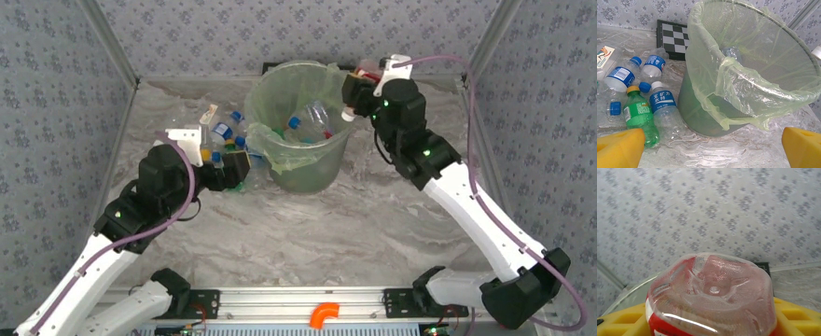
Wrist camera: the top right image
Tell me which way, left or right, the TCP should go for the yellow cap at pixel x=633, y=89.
I'd say left.
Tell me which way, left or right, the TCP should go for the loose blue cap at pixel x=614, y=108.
I'd say left.
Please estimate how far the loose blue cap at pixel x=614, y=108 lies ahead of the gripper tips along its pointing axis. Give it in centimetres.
18.8cm in the pointing direction.
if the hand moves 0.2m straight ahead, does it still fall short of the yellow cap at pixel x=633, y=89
yes
